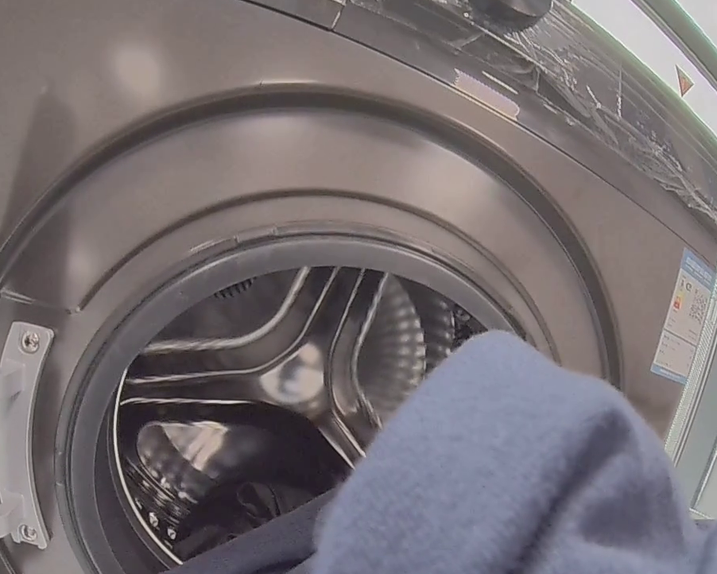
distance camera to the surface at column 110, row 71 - 184 mm
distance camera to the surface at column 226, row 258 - 204 mm
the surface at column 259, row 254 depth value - 207 mm
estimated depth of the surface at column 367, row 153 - 220 mm
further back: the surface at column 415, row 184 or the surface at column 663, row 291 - the surface at column 663, row 291
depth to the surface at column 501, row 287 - 244 mm
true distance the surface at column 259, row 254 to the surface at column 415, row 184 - 91 mm
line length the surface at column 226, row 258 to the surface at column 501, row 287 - 157 mm
